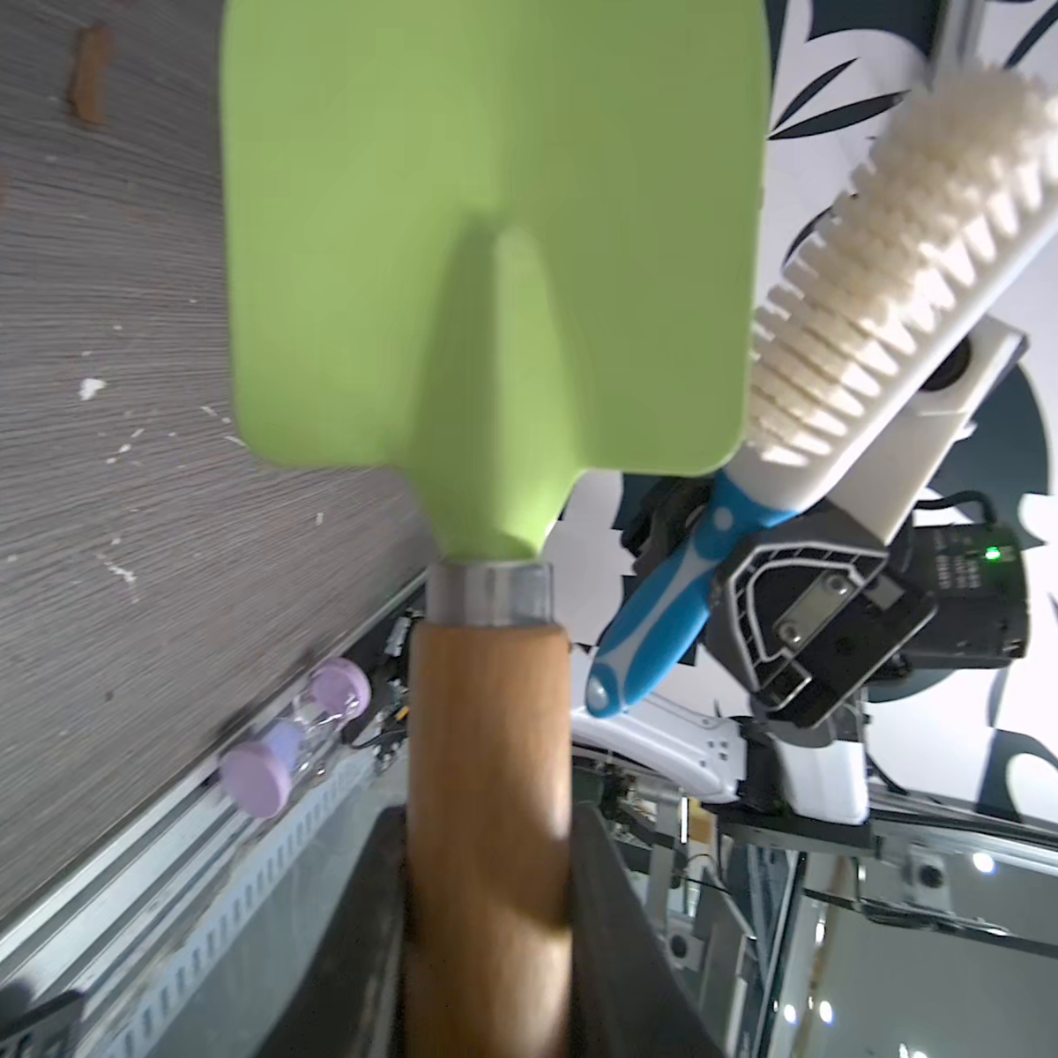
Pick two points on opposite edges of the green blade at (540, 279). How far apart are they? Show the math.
Physical span ≈ 6.3 cm
Edges: (229, 279), (751, 279)
Apparent span = 751 - 229 = 522 px
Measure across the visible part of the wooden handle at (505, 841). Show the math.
Physical span ≈ 1.9 cm
Edges: (408, 840), (569, 842)
Apparent span = √((569 - 408)² + (842 - 840)²) = 161 px
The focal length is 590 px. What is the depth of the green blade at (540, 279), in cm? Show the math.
Depth = focal length × physical span / apparent span = 590 × 6.3 / 522 = 7.1 cm
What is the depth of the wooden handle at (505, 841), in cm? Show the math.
Depth = focal length × physical span / apparent span = 590 × 1.9 / 161 = 7.0 cm
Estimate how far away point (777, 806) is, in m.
0.484
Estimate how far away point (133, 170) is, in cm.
24.6
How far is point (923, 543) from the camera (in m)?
0.265
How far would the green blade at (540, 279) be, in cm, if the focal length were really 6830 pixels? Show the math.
Depth = focal length × physical span / apparent span = 6830 × 6.3 / 522 = 82.4 cm
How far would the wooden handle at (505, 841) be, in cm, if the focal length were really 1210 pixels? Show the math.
Depth = focal length × physical span / apparent span = 1210 × 1.9 / 161 = 14.3 cm
